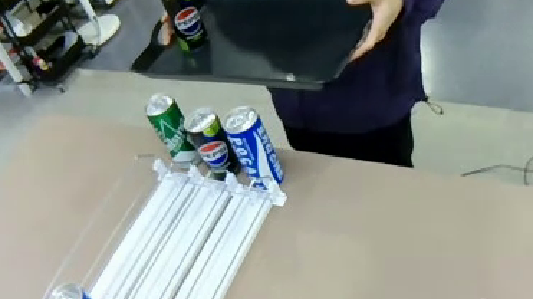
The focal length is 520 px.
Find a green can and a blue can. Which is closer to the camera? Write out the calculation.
Green can: at (164, 114), depth ~ 76.5 cm
Blue can: at (244, 128), depth ~ 69.4 cm
Comparison: 69.4 < 76.5
Closer to the camera: blue can
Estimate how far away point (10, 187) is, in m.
0.936
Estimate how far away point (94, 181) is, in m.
0.883
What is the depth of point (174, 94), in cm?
254.1
